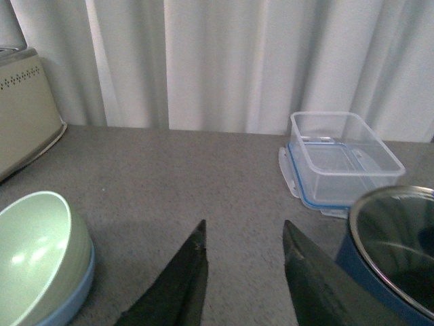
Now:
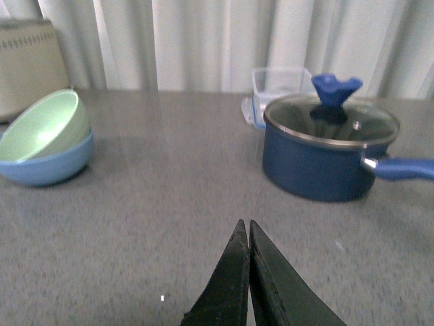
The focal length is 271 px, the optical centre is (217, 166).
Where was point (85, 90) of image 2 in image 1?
[81, 126]
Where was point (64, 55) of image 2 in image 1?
[55, 88]
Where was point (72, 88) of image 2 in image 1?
[64, 127]
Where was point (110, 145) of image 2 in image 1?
[116, 238]
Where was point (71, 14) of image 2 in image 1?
[63, 40]
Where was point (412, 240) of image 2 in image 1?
out of view
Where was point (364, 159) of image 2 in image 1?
out of view
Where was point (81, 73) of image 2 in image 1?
[75, 108]
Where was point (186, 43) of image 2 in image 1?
[206, 77]
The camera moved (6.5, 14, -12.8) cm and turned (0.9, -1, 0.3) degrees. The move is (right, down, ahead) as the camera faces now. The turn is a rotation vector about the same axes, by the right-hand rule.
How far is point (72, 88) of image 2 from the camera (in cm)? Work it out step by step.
Match in image 1: (64, 127)
Lens distortion: small
Without the rotation = (64, 127) rotated by (-0.9, 1, -0.3) degrees = (70, 132)
Shift in y = 132 − 88 = 44 px
Pixels from centre = 132 − 166 = -34 px
Depth = (focal length × move down − pixels from centre × move ahead) / shift = (271 × 14 − (-34) × (-12.8)) / 44 = (3794 − 435.2) / 44 = 3358.8 / 44 = 76.3 cm
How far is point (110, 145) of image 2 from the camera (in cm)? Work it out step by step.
Match in image 1: (116, 238)
Lens distortion: small
Without the rotation = (116, 238) rotated by (-0.9, 1, -0.3) degrees = (121, 243)
Shift in y = 243 − 145 = 98 px
Pixels from centre = 243 − 166 = 77 px
Depth = (focal length × move down − pixels from centre × move ahead) / shift = (271 × 14 − 77 × (-12.8)) / 98 = (3794 − (-985.6)) / 98 = 4779.6 / 98 = 48.8 cm
